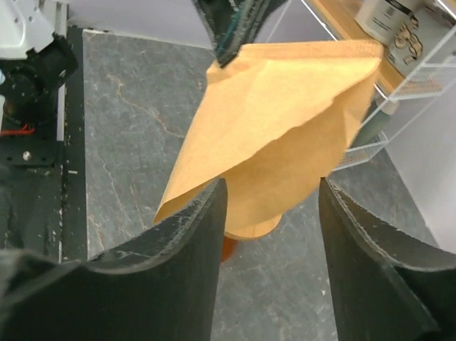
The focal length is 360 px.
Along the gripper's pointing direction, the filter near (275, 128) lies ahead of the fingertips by 26mm.
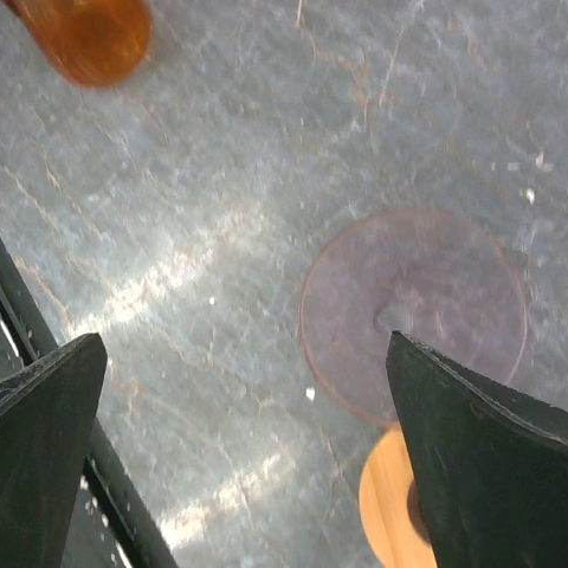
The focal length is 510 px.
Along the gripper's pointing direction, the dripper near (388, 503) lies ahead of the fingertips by 16mm.
